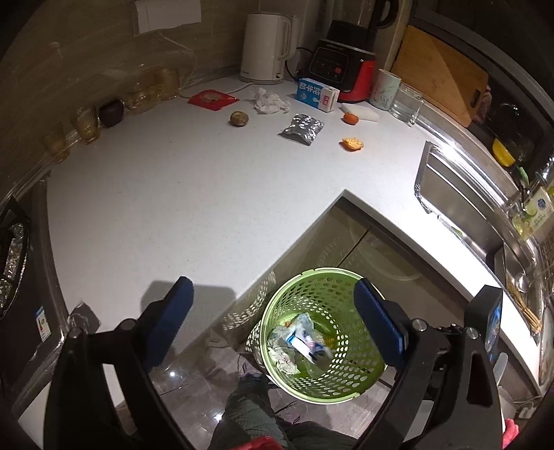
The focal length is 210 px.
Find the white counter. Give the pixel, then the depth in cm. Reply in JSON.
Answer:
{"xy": [173, 194], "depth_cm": 27.5}

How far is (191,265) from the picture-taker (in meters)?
0.221

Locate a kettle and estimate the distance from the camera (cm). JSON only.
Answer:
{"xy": [265, 48], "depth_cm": 47.7}

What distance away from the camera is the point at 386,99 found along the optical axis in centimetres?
55.2

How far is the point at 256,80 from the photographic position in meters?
0.563

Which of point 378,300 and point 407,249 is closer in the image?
point 378,300

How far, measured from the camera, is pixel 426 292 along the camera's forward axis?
0.319 metres

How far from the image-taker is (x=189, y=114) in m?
0.418

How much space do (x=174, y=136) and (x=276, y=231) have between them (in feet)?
0.940

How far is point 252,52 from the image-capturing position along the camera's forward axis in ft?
1.615

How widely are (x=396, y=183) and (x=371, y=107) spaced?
0.401 meters

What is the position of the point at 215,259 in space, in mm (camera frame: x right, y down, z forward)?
(-64, 38, 228)

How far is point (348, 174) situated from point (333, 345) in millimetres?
484

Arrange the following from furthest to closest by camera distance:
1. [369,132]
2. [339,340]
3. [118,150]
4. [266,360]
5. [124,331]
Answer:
1. [339,340]
2. [369,132]
3. [118,150]
4. [266,360]
5. [124,331]

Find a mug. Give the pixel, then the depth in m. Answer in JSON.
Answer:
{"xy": [384, 89], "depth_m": 0.527}

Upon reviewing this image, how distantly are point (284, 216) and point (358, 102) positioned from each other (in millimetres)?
572

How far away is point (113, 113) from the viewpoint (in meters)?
0.365

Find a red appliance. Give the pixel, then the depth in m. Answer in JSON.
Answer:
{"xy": [346, 66], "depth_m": 0.463}

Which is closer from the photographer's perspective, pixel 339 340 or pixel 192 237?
pixel 192 237

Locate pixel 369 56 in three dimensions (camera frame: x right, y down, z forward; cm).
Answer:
(29.7, -51.9, 44.9)

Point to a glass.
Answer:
[406,104]

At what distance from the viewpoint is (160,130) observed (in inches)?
14.69

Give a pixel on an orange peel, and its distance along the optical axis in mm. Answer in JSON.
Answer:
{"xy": [352, 144], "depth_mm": 382}
